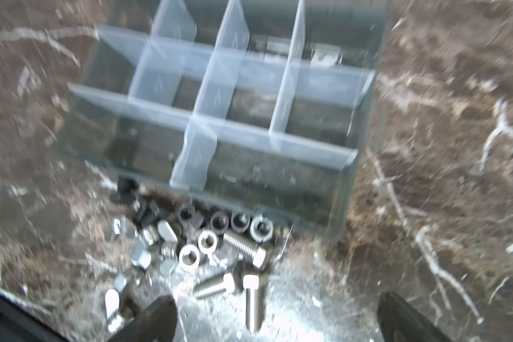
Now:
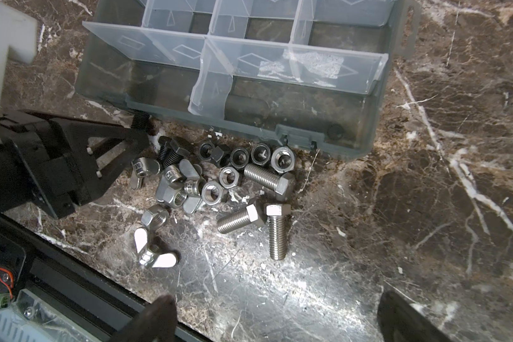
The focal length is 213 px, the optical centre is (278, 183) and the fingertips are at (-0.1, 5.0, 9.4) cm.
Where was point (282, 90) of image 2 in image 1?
[264, 158]
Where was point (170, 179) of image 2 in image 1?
[148, 241]
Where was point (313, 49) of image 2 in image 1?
[291, 139]
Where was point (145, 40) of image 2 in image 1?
[132, 107]
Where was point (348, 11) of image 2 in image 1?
[325, 94]
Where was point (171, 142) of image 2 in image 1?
[151, 203]
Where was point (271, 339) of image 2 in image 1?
out of view
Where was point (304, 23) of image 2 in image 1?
[285, 104]
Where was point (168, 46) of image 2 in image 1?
[155, 114]
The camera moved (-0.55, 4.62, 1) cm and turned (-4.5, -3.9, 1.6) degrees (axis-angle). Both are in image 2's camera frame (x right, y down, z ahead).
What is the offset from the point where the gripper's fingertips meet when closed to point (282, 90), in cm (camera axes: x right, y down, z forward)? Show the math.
In image 1: (264, 158)
Lens distortion: small, but non-square pixels can throw off triangulation
Estimated depth ~ 22.2 cm
Right of the camera ~ 0.5 cm
Down from the camera ~ -9.0 cm
Offset = (right, down, depth) - fingertips = (0.5, -9.0, 22.2) - (-0.1, 5.0, 9.4) = (0.6, -14.0, 12.8) cm
If I closed now, would that point be between the fingertips? no
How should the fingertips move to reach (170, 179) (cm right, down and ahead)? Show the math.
In image 1: (148, 241)
Lens distortion: small, but non-square pixels can throw off triangulation
Estimated depth ~ 22.4 cm
Right of the camera = (x - centre x) * depth / focal length = (170 - 278) * 22.4 / 213 = -11.4 cm
Down from the camera = (y - centre y) * depth / focal length = (179 - 183) * 22.4 / 213 = -0.4 cm
Offset = (right, down, depth) - fingertips = (-11.4, -0.4, 22.4) - (-0.1, 5.0, 9.4) = (-11.3, -5.4, 13.0) cm
If I closed now, would that point be between the fingertips? no
